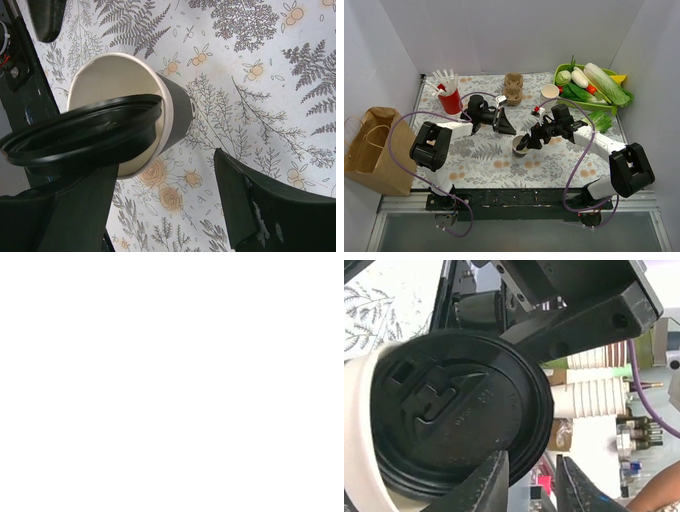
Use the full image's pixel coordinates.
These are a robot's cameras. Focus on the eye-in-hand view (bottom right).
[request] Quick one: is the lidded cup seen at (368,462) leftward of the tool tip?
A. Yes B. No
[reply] A
